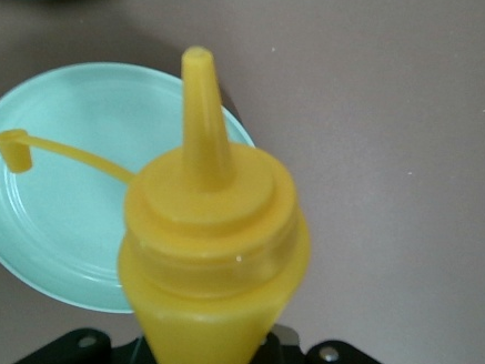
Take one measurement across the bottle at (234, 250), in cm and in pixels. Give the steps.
Physical size ≈ 4.4 cm
Edges: (124, 204), (302, 279)
Size in pixels = √((302 - 124)² + (279 - 204)²) = 193 px
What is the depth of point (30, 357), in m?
0.102
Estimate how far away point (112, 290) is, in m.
0.337
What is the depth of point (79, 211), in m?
0.314
